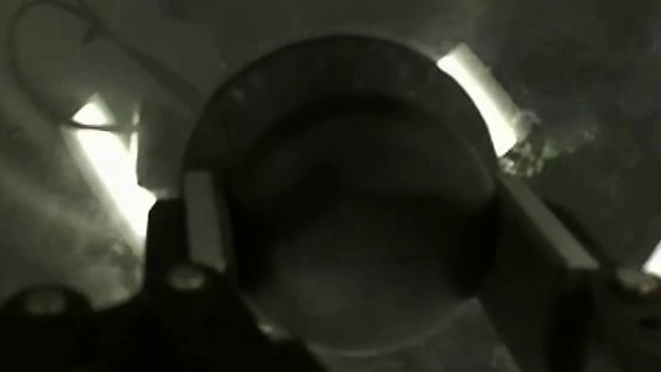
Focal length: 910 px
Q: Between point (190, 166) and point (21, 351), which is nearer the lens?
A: point (21, 351)
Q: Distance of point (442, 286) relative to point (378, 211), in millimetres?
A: 18 mm
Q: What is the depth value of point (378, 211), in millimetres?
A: 157 mm
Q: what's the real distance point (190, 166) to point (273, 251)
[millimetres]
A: 24 mm
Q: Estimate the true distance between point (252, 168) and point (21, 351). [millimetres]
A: 60 mm
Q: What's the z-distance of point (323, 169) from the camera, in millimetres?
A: 155 mm
